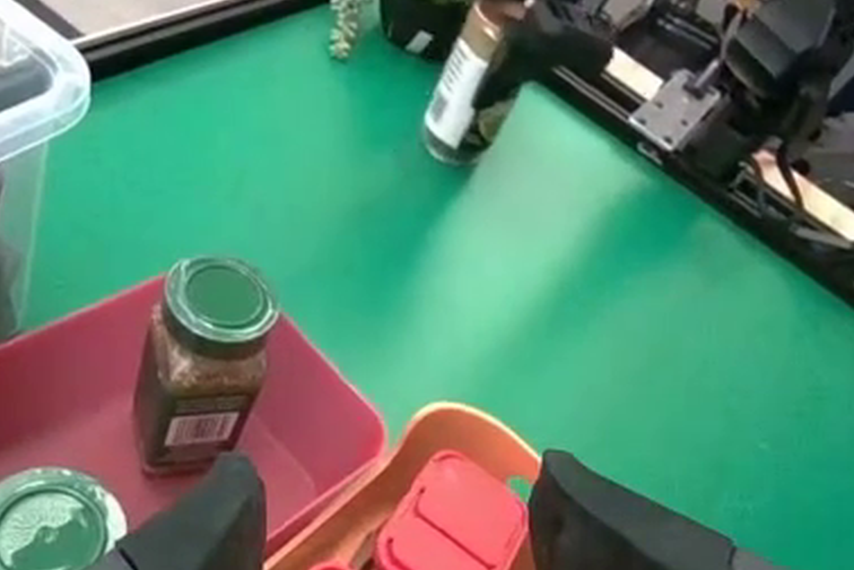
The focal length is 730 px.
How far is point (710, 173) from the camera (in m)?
0.684
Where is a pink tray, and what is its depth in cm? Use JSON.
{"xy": [21, 410], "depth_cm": 31.9}
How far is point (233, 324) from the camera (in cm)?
27.6
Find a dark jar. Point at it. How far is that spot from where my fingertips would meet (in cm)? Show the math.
Where the fingertips would meet: at (395, 492), depth ≈ 11.0 cm
Dark jar: at (213, 320), depth ≈ 27.3 cm
Ahead = object depth - fingertip depth = 27.3 - 11.0 = 16.3 cm
Right of the fingertips ≈ -5.3 cm
Down from the fingertips ≈ -3.5 cm
Straight-line distance = √(ahead² + right² + down²) = √(16.3² + (-5.3)² + (-3.5)²) = 17.5 cm
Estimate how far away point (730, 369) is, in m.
0.543
